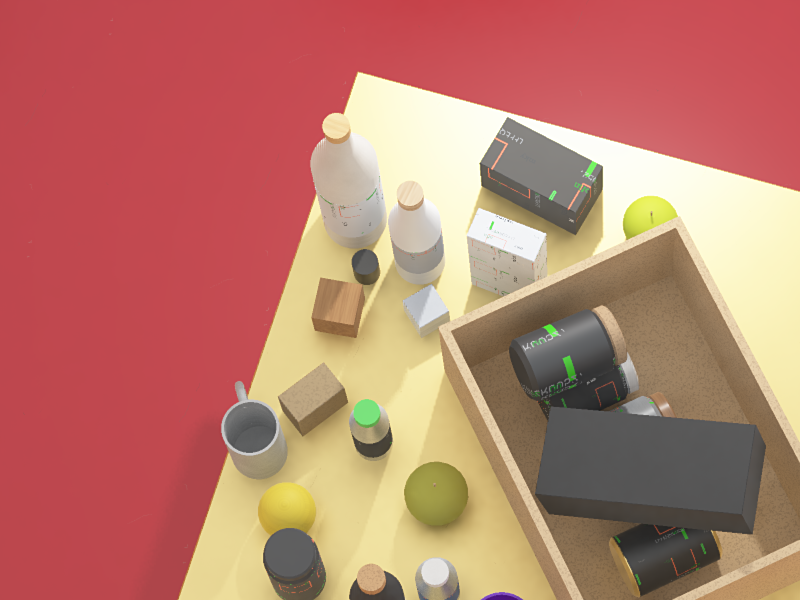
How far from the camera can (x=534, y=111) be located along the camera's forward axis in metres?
4.289

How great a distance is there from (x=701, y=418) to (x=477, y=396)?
304mm

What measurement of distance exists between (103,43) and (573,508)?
1.333 metres

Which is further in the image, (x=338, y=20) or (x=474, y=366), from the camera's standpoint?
(x=338, y=20)

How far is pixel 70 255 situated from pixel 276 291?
0.978 feet

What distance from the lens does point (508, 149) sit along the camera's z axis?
11.567ft

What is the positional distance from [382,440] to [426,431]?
89 mm

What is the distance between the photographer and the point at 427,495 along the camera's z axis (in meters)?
3.414

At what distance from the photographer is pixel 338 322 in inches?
137.82

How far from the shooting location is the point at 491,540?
11.356 ft

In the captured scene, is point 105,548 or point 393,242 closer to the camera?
point 393,242

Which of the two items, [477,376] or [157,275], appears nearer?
[477,376]

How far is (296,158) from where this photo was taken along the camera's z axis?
4.287 metres

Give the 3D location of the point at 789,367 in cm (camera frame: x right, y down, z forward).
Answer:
(45.2, 7.8, 350.6)

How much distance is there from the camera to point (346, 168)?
3.374 metres

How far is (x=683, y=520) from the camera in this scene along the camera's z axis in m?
3.307

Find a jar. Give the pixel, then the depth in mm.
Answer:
[567,352], 3354 mm

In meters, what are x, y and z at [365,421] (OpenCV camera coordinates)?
(-0.039, 0.136, 3.381)
